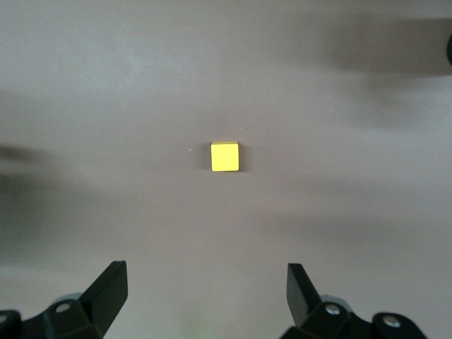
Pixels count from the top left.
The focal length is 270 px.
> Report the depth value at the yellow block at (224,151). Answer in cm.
50.2
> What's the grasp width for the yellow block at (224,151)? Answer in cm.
4.9
